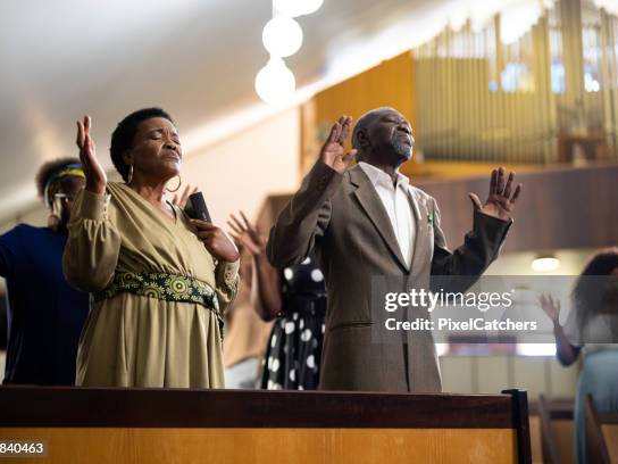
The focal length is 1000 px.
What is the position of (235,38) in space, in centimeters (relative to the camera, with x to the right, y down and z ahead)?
(-39, -102, 527)

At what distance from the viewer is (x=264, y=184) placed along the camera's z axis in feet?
27.9

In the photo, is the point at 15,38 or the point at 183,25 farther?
the point at 183,25

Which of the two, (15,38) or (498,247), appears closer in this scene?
(498,247)

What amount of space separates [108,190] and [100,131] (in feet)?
10.6

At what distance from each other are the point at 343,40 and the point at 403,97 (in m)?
1.92

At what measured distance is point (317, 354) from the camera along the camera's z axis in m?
3.44

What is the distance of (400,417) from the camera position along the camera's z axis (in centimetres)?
196

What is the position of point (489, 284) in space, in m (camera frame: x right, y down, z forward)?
(0.47, 0.14, 2.60)

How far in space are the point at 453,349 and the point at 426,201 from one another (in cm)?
563

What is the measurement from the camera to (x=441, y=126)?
323 inches

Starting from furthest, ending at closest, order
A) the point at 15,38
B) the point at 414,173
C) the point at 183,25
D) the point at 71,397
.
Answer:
1. the point at 414,173
2. the point at 183,25
3. the point at 15,38
4. the point at 71,397

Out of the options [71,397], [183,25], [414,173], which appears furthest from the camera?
[414,173]

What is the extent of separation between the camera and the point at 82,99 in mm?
4871

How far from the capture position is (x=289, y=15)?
5.12 meters

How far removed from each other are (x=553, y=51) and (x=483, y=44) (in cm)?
62

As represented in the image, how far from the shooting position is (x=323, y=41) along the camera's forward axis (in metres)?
6.24

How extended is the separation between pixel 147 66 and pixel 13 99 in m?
0.83

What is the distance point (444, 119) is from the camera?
8234 mm

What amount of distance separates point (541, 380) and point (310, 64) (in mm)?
3210

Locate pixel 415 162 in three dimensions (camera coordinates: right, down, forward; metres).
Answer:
(0.85, -0.56, 8.05)

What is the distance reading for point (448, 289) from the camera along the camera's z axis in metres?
2.57

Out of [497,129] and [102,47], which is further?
[497,129]
